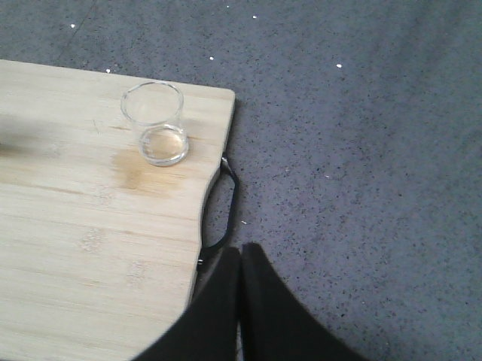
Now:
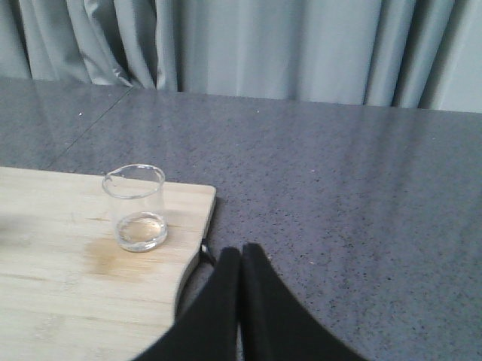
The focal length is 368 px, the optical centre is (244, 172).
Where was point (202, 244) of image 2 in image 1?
[223, 158]
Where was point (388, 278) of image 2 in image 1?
[400, 194]
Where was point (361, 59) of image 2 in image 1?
out of view
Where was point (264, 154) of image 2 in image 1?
[287, 43]
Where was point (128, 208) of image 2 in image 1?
[149, 129]
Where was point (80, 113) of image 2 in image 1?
out of view
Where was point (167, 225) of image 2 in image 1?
[188, 137]
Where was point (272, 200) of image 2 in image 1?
[293, 104]
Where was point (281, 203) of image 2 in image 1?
[302, 108]
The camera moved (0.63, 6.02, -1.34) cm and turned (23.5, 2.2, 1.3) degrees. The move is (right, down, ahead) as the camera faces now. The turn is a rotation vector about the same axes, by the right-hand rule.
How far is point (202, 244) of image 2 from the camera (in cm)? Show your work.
Match in image 1: (223, 158)
Lens distortion: small
Corrected for the turn = (223, 158) rotated by (-23.5, -2.2, -1.3) degrees = (208, 317)
Disparity in y = 317 − 244 = 73 px
Pixels from centre = 317 − 172 = 145 px
Depth = (focal length × move down − pixels from centre × move ahead) ÷ disparity = (368 × 6.02 − 145 × (-1.34)) ÷ 73 = (2215.36 − (-194.3)) ÷ 73 = 2409.66 ÷ 73 = 33.0 cm
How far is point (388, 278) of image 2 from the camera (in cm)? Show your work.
Match in image 1: (400, 194)
Lens distortion: small
Corrected for the turn = (400, 194) rotated by (-23.5, -2.2, -1.3) degrees = (403, 353)
Disparity in y = 353 − 278 = 75 px
Pixels from centre = 353 − 172 = 181 px
Depth = (focal length × move down − pixels from centre × move ahead) ÷ disparity = (368 × 6.02 − 181 × (-1.34)) ÷ 75 = (2215.36 − (-242.54)) ÷ 75 = 2457.9 ÷ 75 = 32.8 cm
